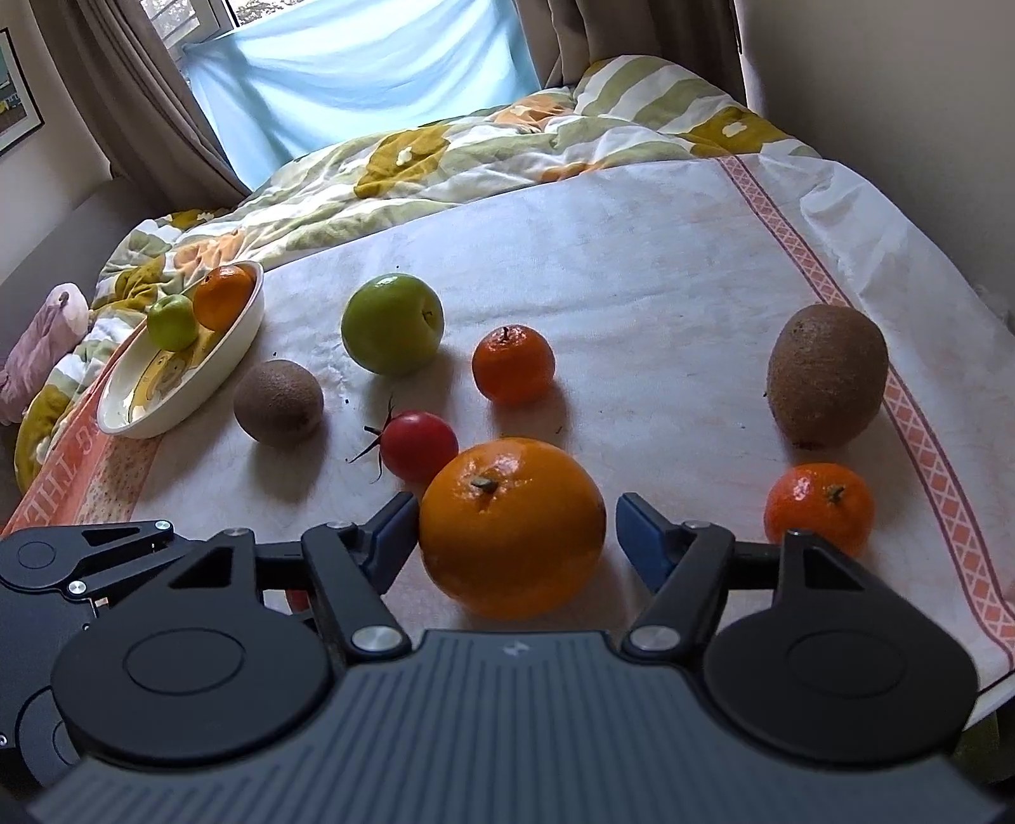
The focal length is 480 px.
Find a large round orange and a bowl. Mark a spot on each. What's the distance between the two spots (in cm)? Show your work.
Large round orange: pixel (512, 526), depth: about 11.3 cm
Bowl: pixel (189, 393), depth: about 27.1 cm
Offset in the image plane: about 22.4 cm
Depth offset = 27.1 - 11.3 = 15.8 cm
Straight-line distance = sqrt(offset in the image plane^2 + depth offset^2) = sqrt(22.4^2 + 15.8^2) = 27.4 cm
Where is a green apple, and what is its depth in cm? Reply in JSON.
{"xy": [392, 323], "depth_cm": 22.8}
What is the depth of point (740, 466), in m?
0.169
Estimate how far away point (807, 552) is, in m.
0.077
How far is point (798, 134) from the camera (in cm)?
90.9
